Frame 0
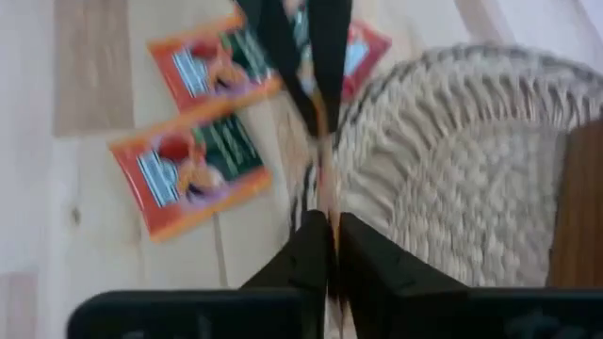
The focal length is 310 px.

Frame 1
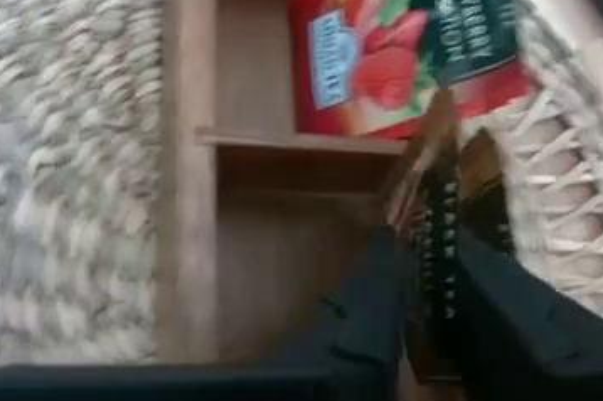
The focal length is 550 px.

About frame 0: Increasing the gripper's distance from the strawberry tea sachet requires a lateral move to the right.
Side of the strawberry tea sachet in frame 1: right.
